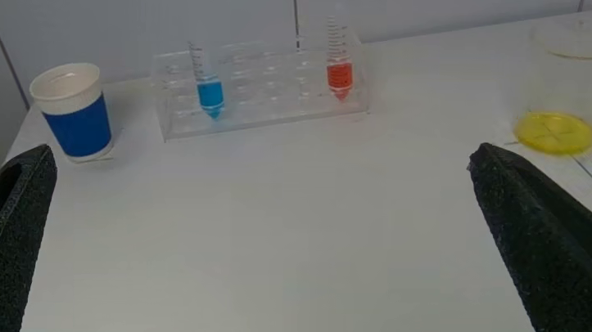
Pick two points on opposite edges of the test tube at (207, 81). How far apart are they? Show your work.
Physical size ≈ 8.2 cm
Endpoints: (201, 48), (215, 118)
Apparent size = √((215 − 201)² + (118 − 48)²) = 71 px
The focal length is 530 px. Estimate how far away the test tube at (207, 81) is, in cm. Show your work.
Distance = focal length × physical size ÷ apparent size = 530 × 8.2 ÷ 71 = 61.2 cm
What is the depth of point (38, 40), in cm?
74.2
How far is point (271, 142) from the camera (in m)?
0.584
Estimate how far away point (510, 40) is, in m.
0.679
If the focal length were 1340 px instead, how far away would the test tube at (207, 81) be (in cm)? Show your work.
Distance = focal length × physical size ÷ apparent size = 1340 × 8.2 ÷ 71 = 154.8 cm
